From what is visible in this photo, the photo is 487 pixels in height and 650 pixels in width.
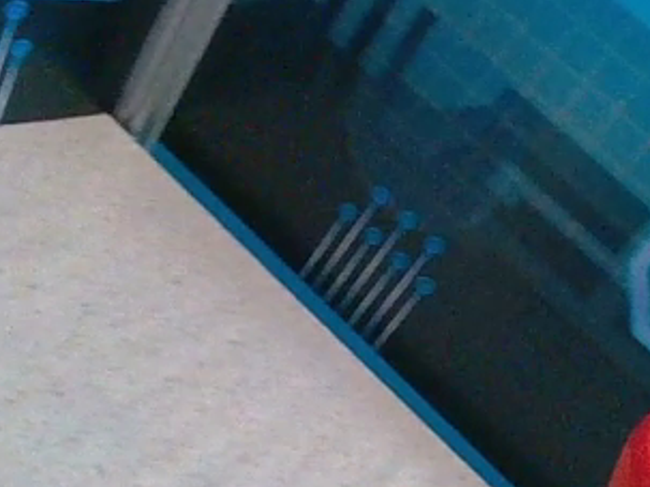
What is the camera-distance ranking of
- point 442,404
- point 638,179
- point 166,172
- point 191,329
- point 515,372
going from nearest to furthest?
point 638,179 → point 191,329 → point 515,372 → point 442,404 → point 166,172

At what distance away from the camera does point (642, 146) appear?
0.687m

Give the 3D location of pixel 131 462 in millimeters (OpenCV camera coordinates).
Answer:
(-136, 156, 603)

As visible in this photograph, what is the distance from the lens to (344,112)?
832mm

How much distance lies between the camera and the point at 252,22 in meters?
0.866

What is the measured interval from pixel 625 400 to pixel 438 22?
0.385 m

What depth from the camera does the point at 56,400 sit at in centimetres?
61.5

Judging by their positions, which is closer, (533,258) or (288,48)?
(533,258)

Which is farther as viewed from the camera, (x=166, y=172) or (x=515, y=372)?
(x=166, y=172)

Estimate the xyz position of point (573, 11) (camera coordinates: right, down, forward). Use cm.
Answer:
(21.0, -19.4, 69.5)

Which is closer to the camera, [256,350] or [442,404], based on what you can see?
[256,350]

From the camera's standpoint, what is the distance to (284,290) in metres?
0.857

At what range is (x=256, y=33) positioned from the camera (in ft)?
2.840

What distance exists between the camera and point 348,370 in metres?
0.811

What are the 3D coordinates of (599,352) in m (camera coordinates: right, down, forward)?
(0.253, 0.101, 0.744)

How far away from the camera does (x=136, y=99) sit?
928 millimetres

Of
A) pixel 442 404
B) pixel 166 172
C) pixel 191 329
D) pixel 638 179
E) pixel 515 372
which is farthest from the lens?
pixel 166 172

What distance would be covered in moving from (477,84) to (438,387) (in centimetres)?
30.4

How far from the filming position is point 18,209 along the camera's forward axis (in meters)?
0.748

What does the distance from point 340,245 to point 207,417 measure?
264 millimetres

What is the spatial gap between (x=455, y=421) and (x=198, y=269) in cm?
29.9

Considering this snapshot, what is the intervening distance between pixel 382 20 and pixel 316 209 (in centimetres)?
20.3

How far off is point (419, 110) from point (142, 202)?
0.285m
